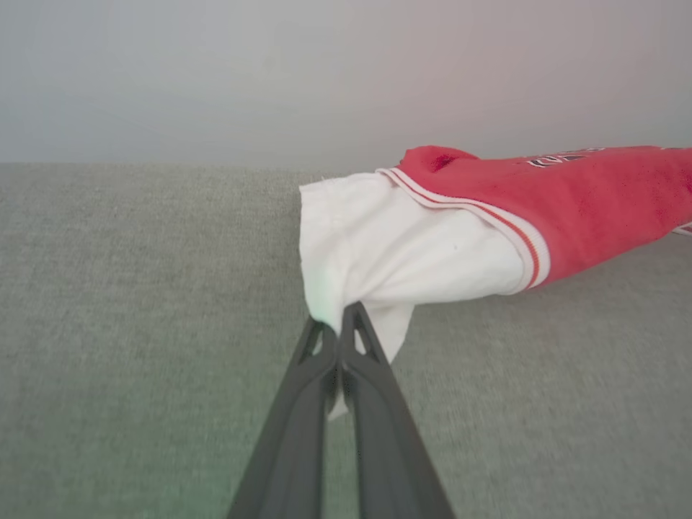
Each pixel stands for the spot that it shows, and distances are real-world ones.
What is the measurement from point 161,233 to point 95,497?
4.32 inches

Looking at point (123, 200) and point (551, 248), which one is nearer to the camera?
point (551, 248)

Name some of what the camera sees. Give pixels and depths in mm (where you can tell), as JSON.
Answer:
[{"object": "garment", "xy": [568, 210]}, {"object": "pale wall", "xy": [244, 72], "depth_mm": 260}]

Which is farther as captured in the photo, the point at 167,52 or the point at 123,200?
the point at 167,52

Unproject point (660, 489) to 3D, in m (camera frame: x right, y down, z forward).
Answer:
(0.129, 0.094, 0.141)

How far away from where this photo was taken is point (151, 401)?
5.34 inches

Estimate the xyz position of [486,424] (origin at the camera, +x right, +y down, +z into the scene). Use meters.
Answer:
(0.057, 0.067, 0.145)

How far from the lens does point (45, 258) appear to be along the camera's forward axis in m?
0.160

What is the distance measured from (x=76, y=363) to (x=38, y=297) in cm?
3.9

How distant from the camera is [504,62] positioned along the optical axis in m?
0.258

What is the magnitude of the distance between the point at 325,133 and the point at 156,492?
0.915 ft

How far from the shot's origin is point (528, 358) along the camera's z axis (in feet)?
0.532

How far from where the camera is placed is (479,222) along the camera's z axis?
5.62 inches

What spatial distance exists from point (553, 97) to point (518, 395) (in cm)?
25.4

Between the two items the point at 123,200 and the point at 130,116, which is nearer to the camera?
the point at 123,200

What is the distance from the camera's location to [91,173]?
0.191 m

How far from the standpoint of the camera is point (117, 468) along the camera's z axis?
0.124 meters

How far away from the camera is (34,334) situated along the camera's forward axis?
142mm
